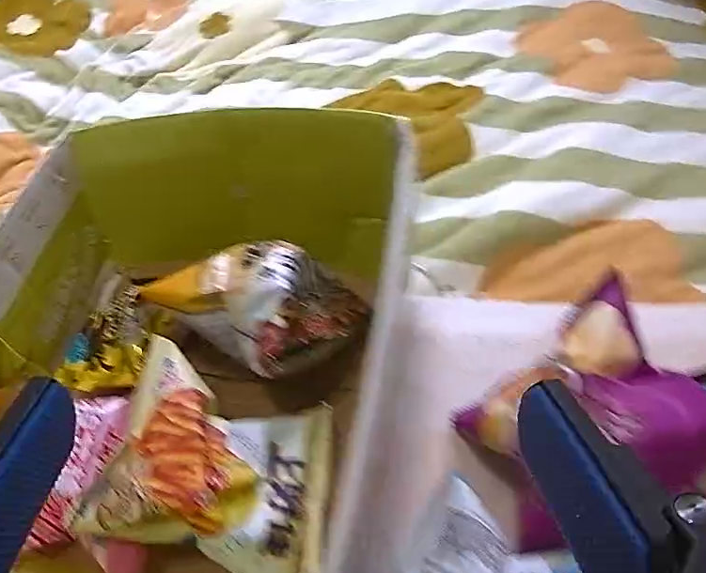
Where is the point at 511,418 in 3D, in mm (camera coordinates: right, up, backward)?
(67, -56, -233)

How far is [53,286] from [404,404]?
209 millimetres

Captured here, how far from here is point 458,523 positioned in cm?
20.3

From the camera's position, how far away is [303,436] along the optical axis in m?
0.245

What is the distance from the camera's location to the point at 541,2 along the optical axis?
77.5cm

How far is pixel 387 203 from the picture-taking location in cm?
30.4

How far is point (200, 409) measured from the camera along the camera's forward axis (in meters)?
0.231

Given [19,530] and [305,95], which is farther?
[305,95]

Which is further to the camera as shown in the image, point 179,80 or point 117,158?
point 179,80

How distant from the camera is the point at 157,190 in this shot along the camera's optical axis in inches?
12.86

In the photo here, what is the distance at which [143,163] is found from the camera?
316mm

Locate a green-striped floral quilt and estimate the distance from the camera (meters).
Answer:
[572, 114], 0.639 meters

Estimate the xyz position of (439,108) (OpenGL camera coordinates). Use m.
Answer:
(0.108, 0.214, -0.672)

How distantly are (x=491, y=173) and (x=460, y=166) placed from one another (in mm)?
36

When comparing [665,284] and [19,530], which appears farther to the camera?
[665,284]

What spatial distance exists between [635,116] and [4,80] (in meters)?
0.907

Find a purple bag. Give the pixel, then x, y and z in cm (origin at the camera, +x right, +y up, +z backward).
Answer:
(656, 414), at (12.1, -5.3, -20.2)

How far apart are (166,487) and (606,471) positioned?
170 millimetres

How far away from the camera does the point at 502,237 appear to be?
0.536 m
